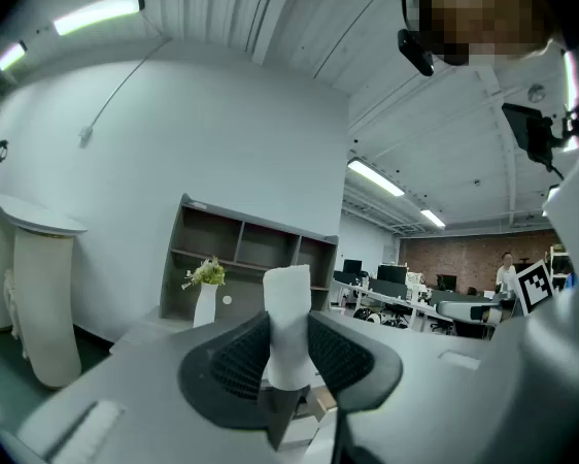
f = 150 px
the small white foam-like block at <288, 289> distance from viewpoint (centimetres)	10.1
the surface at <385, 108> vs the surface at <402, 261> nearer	surface at <385, 108>
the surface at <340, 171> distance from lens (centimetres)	113.9
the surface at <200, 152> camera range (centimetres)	77.5
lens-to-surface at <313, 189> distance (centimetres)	103.1
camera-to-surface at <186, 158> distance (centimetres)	74.5
